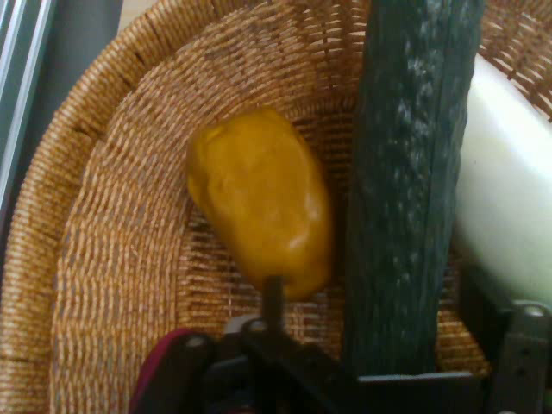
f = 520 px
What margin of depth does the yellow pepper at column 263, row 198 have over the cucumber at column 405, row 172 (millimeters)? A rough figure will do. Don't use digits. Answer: thirty-two millimetres
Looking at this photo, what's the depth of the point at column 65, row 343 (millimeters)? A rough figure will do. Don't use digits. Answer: two hundred twenty-one millimetres
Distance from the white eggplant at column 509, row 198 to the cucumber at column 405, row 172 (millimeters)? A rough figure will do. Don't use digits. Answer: forty-one millimetres
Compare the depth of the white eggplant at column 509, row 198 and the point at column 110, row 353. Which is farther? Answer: the point at column 110, row 353
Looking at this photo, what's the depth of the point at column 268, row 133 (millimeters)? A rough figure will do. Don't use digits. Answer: two hundred twenty-two millimetres
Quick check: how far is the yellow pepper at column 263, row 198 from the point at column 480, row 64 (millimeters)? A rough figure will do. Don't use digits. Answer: one hundred two millimetres
